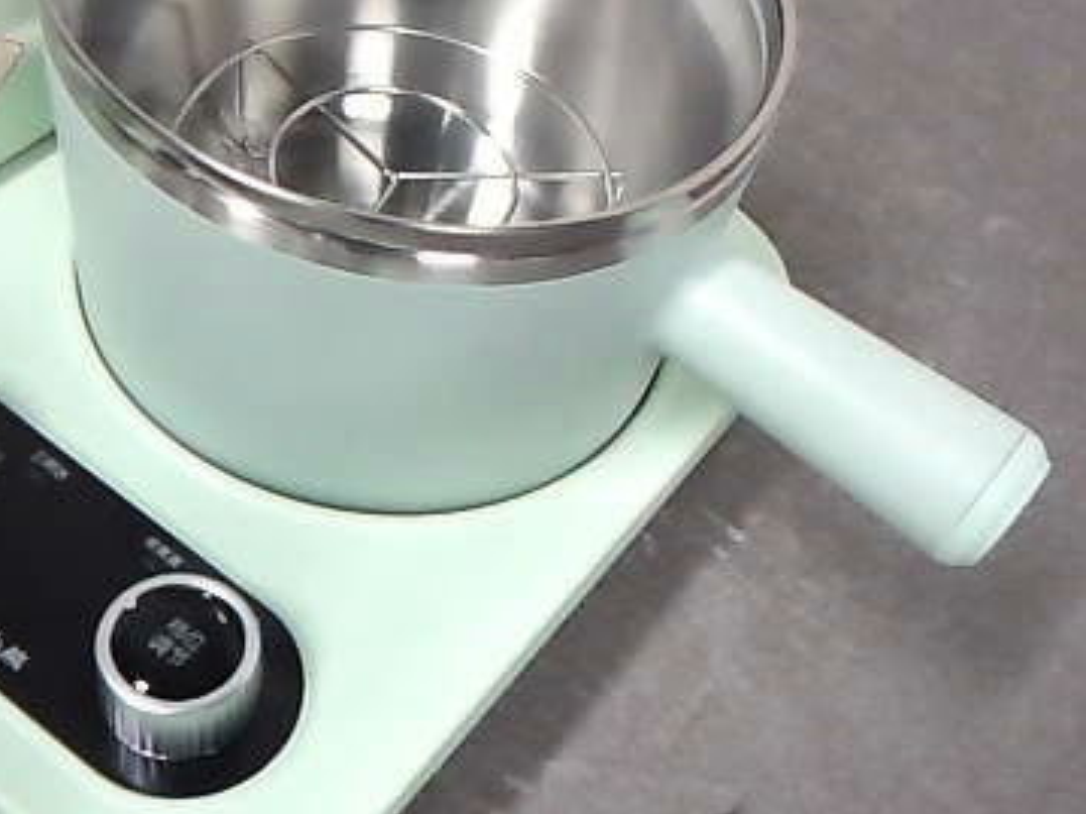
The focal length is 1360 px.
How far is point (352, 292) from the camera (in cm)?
25.4
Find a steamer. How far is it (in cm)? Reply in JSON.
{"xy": [391, 340], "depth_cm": 26.5}
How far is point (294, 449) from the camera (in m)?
0.301
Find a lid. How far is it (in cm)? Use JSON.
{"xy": [418, 52], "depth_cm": 34.6}
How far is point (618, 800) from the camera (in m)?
0.350
